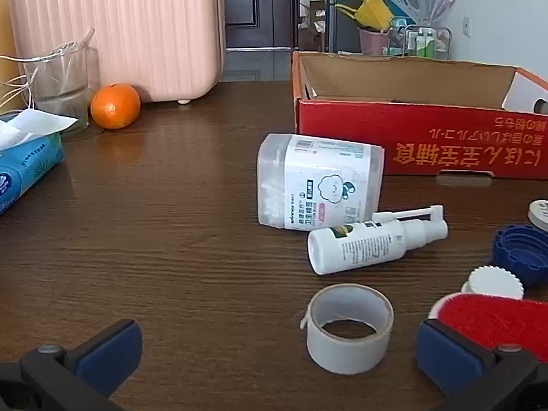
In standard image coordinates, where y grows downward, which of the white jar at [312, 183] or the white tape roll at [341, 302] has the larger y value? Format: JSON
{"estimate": "the white tape roll"}
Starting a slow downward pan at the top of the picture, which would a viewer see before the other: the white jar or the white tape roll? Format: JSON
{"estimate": "the white jar"}
